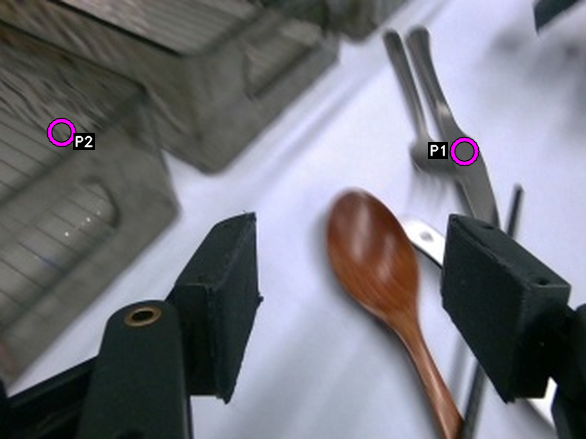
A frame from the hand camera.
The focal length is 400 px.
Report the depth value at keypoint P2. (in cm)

The depth is 23.3 centimeters.

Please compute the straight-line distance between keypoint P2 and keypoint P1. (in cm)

approx 24.0 centimeters

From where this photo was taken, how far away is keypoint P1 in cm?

It's 24.5 centimeters away.

